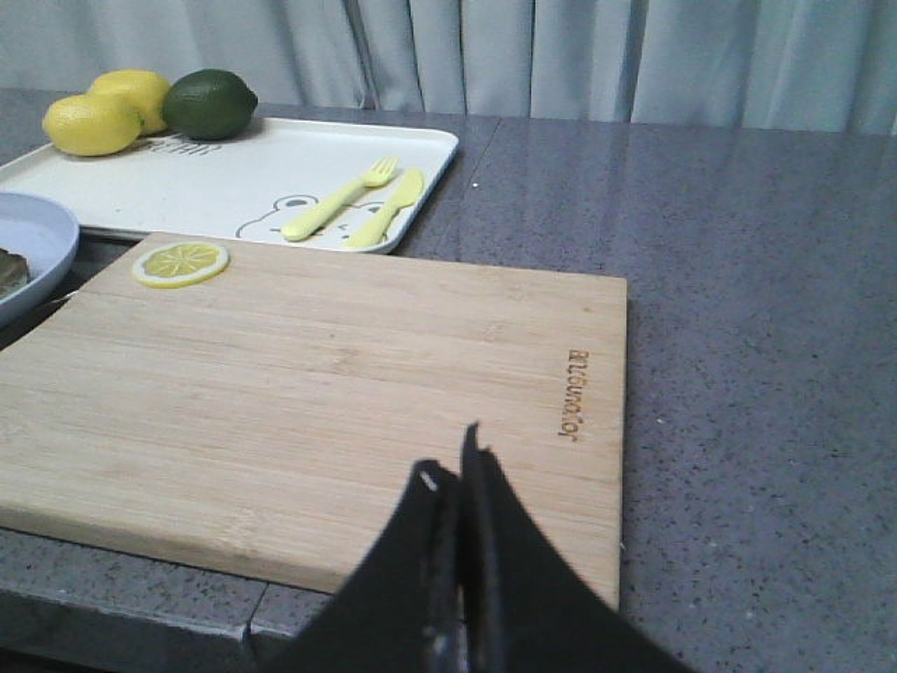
Input: Tell me how far into the scene the wooden cutting board sits, measured from the camera. [mm]
Output: 325
Input: Let's figure out how wide the lime located at (210, 104) is. [mm]
Output: 87
Input: Tell me the distance from the camera to the plate located at (38, 230). [mm]
Output: 500
